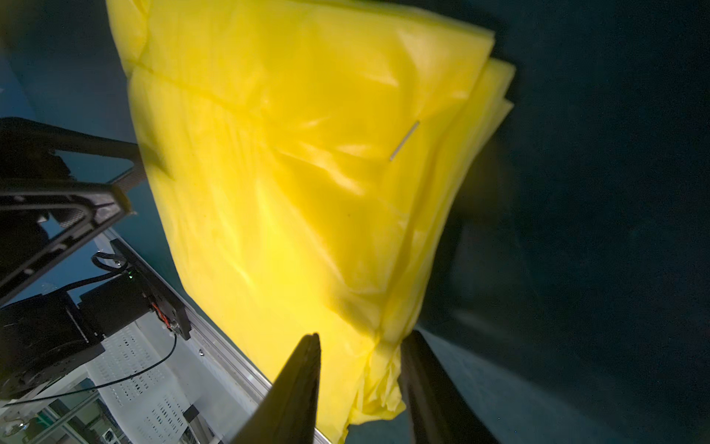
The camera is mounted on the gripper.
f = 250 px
How do I reposition the tool tip sideways and up or down so it's aimed at the yellow sheet located at 279,94 in cm?
Left 2.3 cm; up 8.5 cm
The yellow sheet located at 279,94: how far in front of the fingers, along the direction the hand points in cm?
1.9 cm
